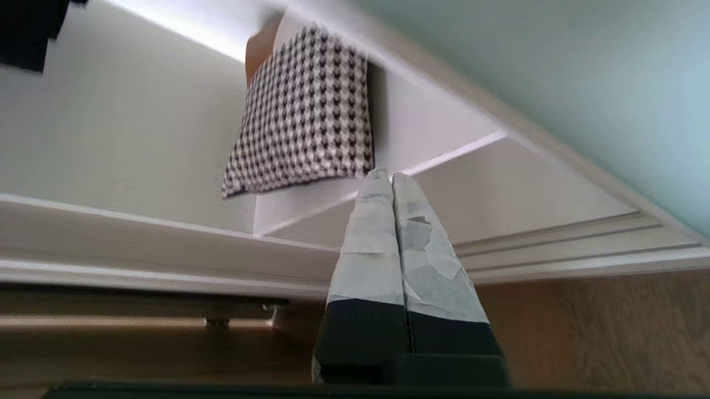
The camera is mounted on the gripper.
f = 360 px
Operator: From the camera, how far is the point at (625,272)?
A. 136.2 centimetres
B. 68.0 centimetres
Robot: B
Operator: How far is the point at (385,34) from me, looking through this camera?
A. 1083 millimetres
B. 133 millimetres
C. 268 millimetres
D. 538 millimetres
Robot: B
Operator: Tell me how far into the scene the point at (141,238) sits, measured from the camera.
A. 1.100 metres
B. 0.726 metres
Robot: B
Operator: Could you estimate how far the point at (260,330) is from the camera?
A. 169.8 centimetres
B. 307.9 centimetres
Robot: A
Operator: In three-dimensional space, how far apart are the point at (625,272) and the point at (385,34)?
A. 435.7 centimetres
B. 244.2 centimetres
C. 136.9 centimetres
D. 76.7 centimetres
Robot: D
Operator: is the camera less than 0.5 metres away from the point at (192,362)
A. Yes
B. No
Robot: B
